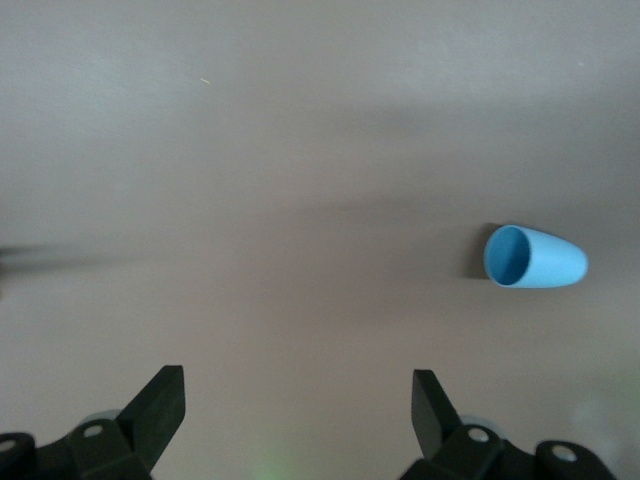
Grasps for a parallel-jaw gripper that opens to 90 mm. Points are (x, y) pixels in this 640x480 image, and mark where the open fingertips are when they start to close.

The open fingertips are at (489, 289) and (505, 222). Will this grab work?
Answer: No

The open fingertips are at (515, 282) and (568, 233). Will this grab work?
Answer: No

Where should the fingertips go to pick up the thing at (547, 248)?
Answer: [[534, 290], [555, 225]]

